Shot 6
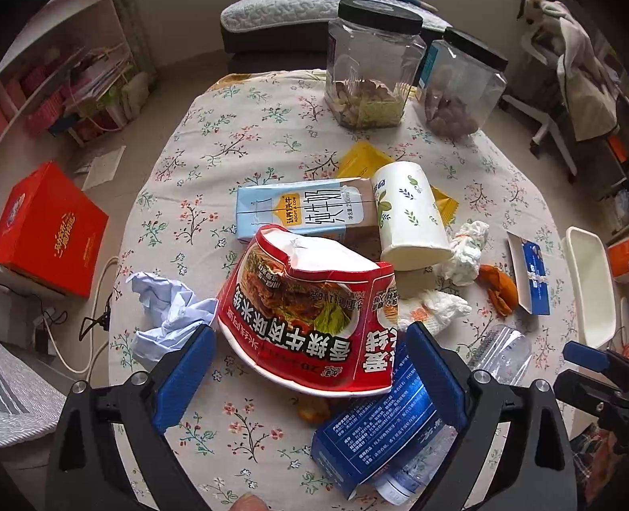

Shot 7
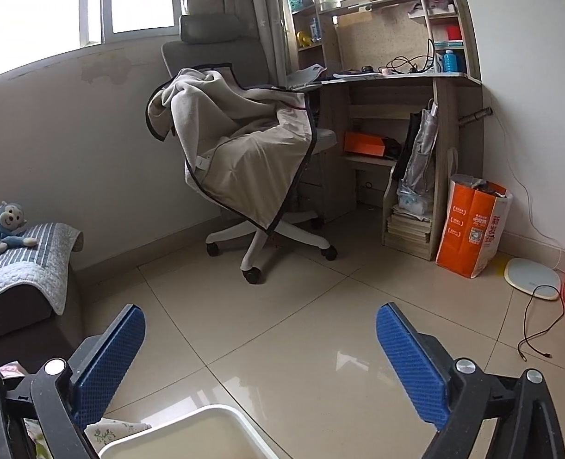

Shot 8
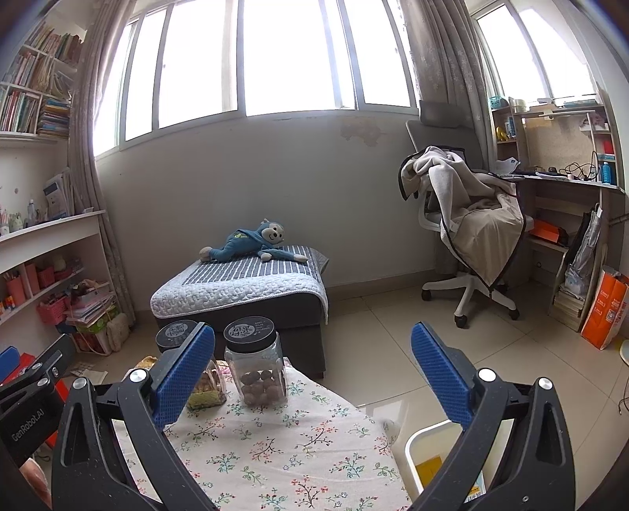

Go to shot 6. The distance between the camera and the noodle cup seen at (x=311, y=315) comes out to 129 mm.
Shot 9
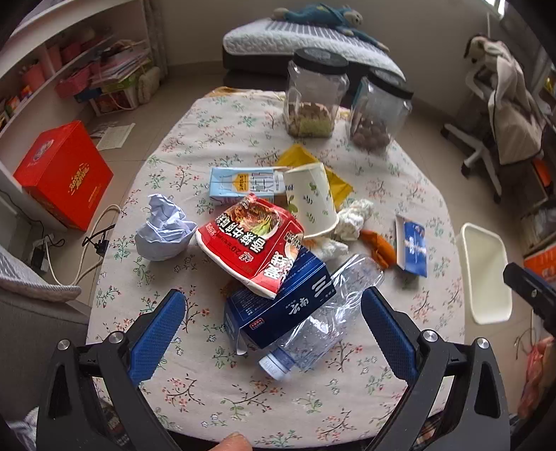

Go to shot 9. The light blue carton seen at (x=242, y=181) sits 299 mm from the camera.
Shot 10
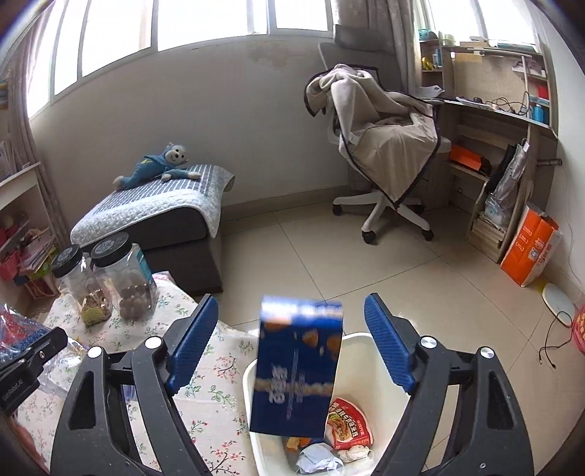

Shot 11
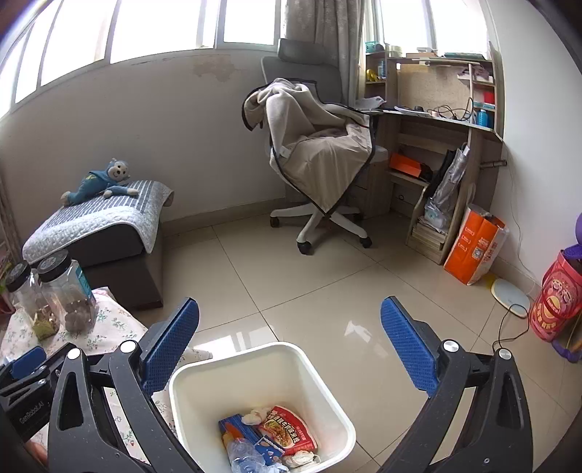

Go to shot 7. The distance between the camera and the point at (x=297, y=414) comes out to 550 mm.
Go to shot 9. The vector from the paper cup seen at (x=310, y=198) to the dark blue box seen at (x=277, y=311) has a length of 129 mm.
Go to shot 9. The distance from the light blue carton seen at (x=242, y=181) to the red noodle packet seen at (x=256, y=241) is 120 mm.
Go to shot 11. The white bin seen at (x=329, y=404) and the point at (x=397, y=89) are 1775 mm apart.
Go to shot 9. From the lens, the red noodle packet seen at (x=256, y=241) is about 212 mm away.
